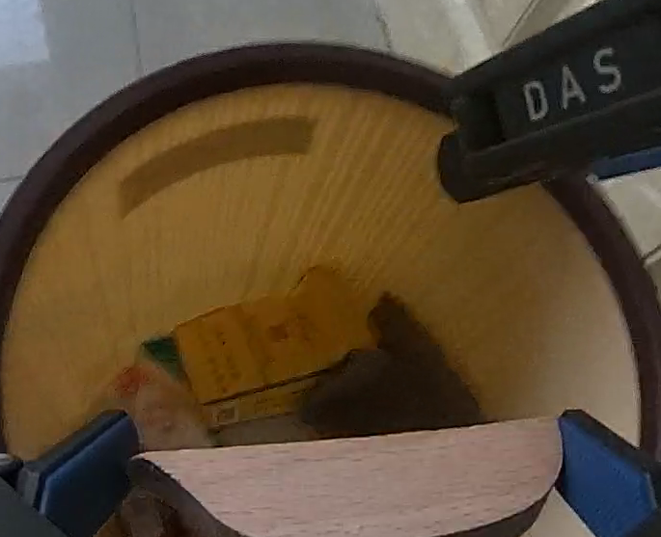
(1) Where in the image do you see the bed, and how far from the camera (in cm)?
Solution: Can't see any bed
(2) Of the point at (x=634, y=416) and the point at (x=385, y=157), which is a longer way from the camera?
Solution: point at (x=385, y=157)
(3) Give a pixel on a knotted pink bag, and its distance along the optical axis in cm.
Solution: No knotted pink bag in this image
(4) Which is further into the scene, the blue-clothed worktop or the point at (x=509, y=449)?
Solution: No blue-clothed worktop in this image
(5) Is there a yellow box in view?
Solution: Yes
